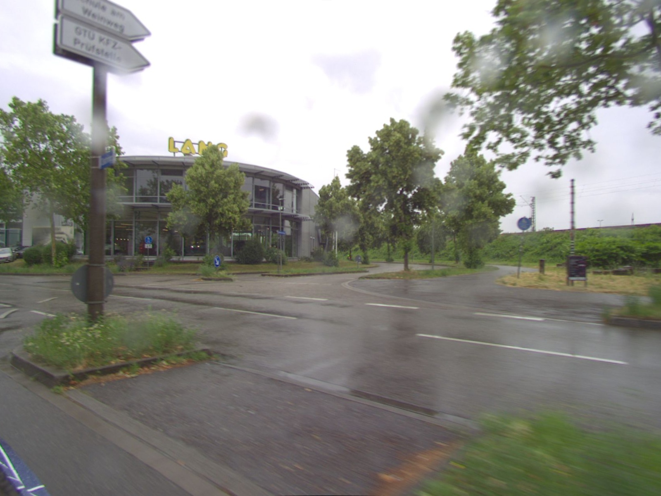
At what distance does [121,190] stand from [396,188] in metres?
19.4

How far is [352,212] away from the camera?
46.3 meters

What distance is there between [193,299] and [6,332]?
5259mm

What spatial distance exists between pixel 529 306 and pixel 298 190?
42.8 m

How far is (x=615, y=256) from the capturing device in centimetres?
3377

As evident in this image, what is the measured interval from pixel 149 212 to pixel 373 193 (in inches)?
1035

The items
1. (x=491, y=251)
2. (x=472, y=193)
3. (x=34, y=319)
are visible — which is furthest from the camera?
(x=491, y=251)

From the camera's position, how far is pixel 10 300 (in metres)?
13.0

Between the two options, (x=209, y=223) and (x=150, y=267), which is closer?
(x=209, y=223)

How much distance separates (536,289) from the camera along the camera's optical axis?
46.7ft

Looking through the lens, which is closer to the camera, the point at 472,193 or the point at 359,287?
the point at 359,287

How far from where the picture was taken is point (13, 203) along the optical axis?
3593cm

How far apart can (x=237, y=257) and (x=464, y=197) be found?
21.1 meters

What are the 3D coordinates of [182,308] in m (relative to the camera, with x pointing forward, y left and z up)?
(10.72, 3.85, -1.55)

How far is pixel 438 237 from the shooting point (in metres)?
59.8

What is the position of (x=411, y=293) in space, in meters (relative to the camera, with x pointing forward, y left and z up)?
(13.39, -2.63, -1.44)

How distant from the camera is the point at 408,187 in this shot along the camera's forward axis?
23.8 metres

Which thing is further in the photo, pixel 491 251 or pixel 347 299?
pixel 491 251

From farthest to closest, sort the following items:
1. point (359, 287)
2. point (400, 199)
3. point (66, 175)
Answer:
point (66, 175), point (400, 199), point (359, 287)

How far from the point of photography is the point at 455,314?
29.9 ft

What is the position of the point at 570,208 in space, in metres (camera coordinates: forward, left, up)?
(14.80, -8.60, 1.36)

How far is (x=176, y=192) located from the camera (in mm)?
31740

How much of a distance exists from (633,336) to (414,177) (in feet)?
55.7
